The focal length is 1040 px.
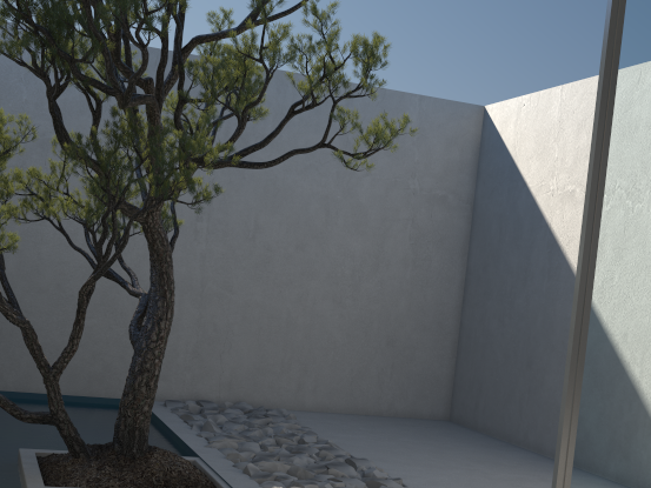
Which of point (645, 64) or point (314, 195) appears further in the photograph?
point (314, 195)

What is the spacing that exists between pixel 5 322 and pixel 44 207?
2379 millimetres

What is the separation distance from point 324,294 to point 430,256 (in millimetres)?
1006

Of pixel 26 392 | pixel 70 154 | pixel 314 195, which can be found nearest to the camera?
pixel 70 154

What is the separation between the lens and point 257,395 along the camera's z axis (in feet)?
27.8

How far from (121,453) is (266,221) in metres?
3.59

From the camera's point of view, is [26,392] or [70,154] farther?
[26,392]

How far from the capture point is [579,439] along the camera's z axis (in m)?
2.68

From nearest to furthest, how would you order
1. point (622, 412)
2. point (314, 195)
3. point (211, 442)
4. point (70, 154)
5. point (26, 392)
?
point (622, 412) → point (70, 154) → point (211, 442) → point (26, 392) → point (314, 195)

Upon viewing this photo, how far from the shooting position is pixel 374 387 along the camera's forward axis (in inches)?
346

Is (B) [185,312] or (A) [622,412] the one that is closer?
(A) [622,412]

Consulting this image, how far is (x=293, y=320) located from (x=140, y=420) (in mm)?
3471

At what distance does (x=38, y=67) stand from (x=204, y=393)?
3.98 meters

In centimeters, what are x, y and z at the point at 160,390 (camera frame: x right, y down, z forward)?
(-131, 117, 821)

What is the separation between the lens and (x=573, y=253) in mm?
7471

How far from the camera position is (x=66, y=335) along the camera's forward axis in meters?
7.97

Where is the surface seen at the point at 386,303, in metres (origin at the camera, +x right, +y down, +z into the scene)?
(0.52, 0.51, 8.82)

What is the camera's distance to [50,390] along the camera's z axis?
16.6 ft

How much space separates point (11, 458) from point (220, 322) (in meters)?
2.97

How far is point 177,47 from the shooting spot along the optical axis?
15.7 feet

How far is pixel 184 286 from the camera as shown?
27.1 feet

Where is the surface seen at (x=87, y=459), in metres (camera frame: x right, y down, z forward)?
(-1.19, 1.07, 5.14)

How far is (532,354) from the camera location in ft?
25.7
